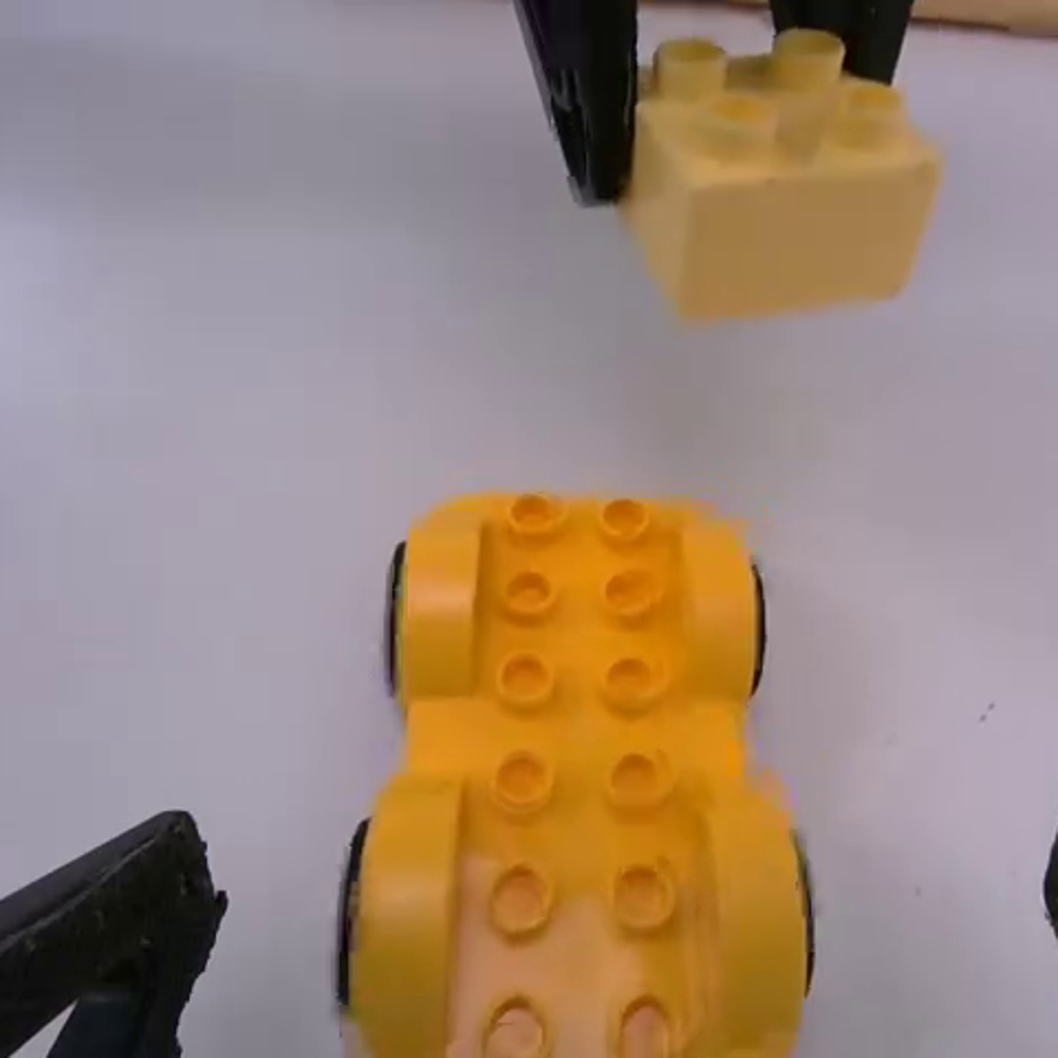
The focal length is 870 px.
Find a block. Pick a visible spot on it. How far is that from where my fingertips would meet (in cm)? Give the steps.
Where the fingertips would meet: at (630, 856), depth ≈ 9.5 cm
Block: at (781, 197), depth ≈ 10.0 cm
Forward = object depth − fingertip depth = 10.0 − 9.5 = 0.5 cm
Right of the fingertips ≈ 1.7 cm
Down from the fingertips ≈ -7.4 cm
Distance = √(forward² + right² + down²) = √(0.5² + 1.7² + (-7.4)²) = 7.6 cm
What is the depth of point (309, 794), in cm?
14.3
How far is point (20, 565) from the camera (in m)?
0.17
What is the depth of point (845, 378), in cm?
22.2
